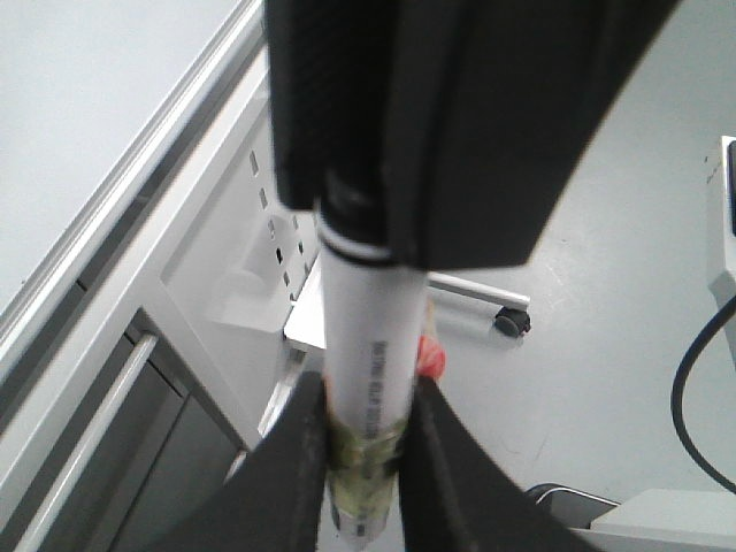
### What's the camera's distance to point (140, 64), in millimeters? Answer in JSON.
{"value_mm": 269}

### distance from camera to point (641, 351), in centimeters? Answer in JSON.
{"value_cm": 105.8}

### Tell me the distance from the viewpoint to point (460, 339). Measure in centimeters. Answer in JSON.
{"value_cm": 107.5}

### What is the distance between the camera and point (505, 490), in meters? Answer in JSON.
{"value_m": 0.074}

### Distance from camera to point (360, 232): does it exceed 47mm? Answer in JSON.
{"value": true}

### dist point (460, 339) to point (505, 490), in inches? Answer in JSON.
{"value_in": 40.2}

